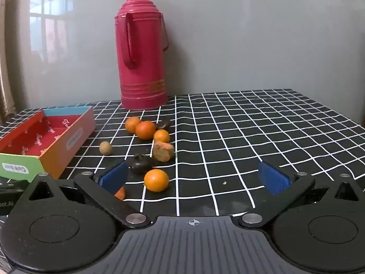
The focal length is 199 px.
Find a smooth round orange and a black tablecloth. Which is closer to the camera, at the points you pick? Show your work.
Smooth round orange: at (156, 180), depth ≈ 24.2 cm
Black tablecloth: at (274, 132), depth ≈ 40.1 cm
Depths: 24.2 < 40.1
Answer: smooth round orange
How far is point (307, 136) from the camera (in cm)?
37.3
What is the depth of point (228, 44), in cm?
67.1
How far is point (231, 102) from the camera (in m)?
0.601
